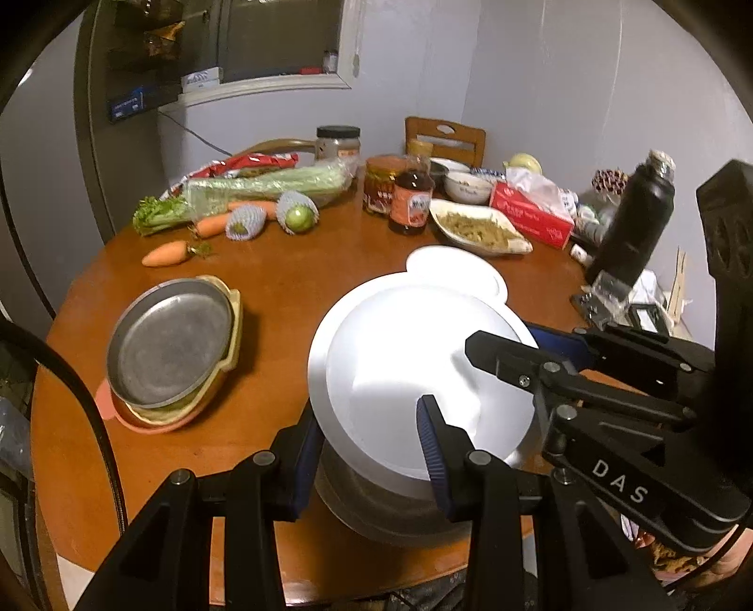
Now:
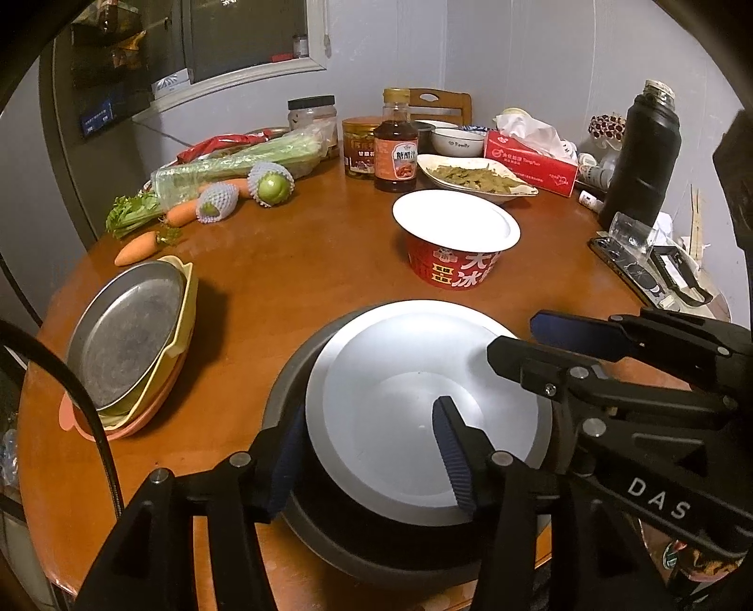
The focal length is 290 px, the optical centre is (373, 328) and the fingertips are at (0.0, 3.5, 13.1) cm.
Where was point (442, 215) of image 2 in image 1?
[445, 269]
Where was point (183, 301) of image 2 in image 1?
[234, 326]
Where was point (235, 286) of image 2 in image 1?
[266, 309]
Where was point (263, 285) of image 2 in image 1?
[292, 312]
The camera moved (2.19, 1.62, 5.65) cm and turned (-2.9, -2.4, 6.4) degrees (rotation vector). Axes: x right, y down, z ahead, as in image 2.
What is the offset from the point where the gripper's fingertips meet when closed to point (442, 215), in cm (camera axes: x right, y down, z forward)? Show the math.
Same point in image 1: (445, 269)
Lens distortion: too large to triangulate
Depth by eye ≈ 25.4 cm
Right of the camera ≈ 6.5 cm
Down from the camera ≈ -10.8 cm
Offset = (right, down, depth) - fingertips = (6.5, -10.8, 25.4) - (0.0, 3.5, 13.1) = (6.5, -14.3, 12.3) cm
Would the fingertips close on that exact spot? no
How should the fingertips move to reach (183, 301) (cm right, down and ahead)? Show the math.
Same point in image 1: (234, 326)
Lens distortion: too large to triangulate
Depth by eye ≈ 16.0 cm
Right of the camera ≈ -12.5 cm
Down from the camera ≈ -1.8 cm
Offset = (right, down, depth) - fingertips = (-12.5, -1.8, 16.0) - (0.0, 3.5, 13.1) = (-12.5, -5.3, 2.9) cm
Would the fingertips close on that exact spot? no
